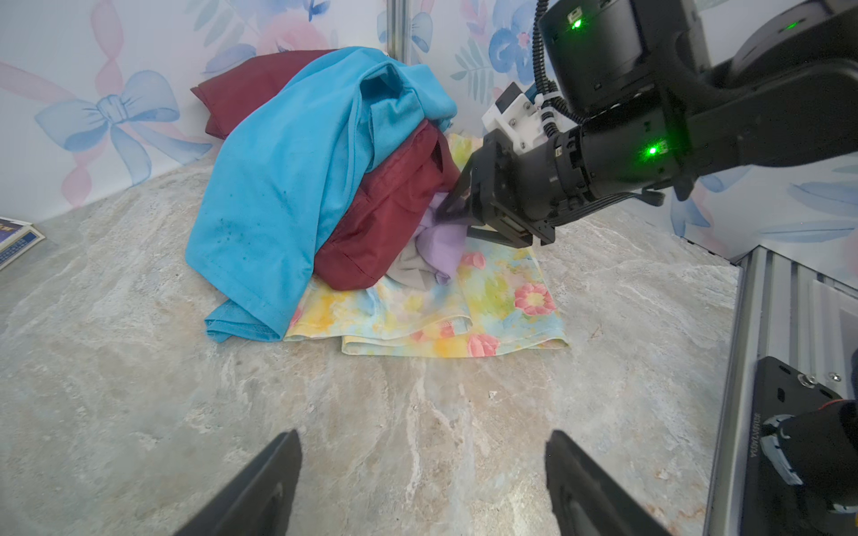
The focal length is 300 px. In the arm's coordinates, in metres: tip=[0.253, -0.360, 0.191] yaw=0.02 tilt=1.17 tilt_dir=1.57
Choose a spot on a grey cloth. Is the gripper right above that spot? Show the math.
Grey cloth: at (409, 270)
Spot straight below the gripper: (405, 507)
Gap right in the picture ≈ -0.002 m
Gap up in the picture ≈ 0.199 m
Picture right, in the arm's axes = (cos(yaw), sin(yaw)) = (cos(0.02), sin(0.02)) = (1.000, 0.020)
Picture up, in the arm's axes = (-sin(yaw), cos(yaw)) = (-0.020, 1.000)
Move = gap right × picture right + gap up × picture up = -0.002 × (1.000, 0.020) + 0.199 × (-0.020, 1.000) = (-0.006, 0.199) m
Goal = tip + move = (0.253, -0.360) + (-0.006, 0.199) = (0.247, -0.161) m
Distance to move = √((-0.006)² + 0.199²) = 0.199 m
Lined up (within 0.02 m)? 0.199 ≥ 0.02, so no
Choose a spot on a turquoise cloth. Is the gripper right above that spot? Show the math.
Turquoise cloth: at (296, 157)
Spot straight below the gripper: (405, 507)
Gap right in the picture ≈ -0.124 m
Gap up in the picture ≈ 0.266 m
Picture right, in the arm's axes = (cos(yaw), sin(yaw)) = (cos(0.02), sin(0.02)) = (1.000, 0.020)
Picture up, in the arm's axes = (-sin(yaw), cos(yaw)) = (-0.020, 1.000)
Move = gap right × picture right + gap up × picture up = -0.124 × (1.000, 0.020) + 0.266 × (-0.020, 1.000) = (-0.129, 0.264) m
Goal = tip + move = (0.253, -0.360) + (-0.129, 0.264) = (0.124, -0.096) m
Distance to move = √((-0.129)² + 0.264²) = 0.294 m
Lined up (within 0.02 m)? 0.294 ≥ 0.02, so no
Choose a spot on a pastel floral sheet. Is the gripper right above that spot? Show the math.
Pastel floral sheet: at (484, 315)
Spot straight below the gripper: (405, 507)
Gap right in the picture ≈ 0.082 m
Gap up in the picture ≈ 0.160 m
Picture right, in the arm's axes = (cos(yaw), sin(yaw)) = (cos(0.02), sin(0.02)) = (1.000, 0.020)
Picture up, in the arm's axes = (-sin(yaw), cos(yaw)) = (-0.020, 1.000)
Move = gap right × picture right + gap up × picture up = 0.082 × (1.000, 0.020) + 0.160 × (-0.020, 1.000) = (0.079, 0.162) m
Goal = tip + move = (0.253, -0.360) + (0.079, 0.162) = (0.332, -0.198) m
Distance to move = √(0.079² + 0.162²) = 0.180 m
Lined up (within 0.02 m)? 0.180 ≥ 0.02, so no
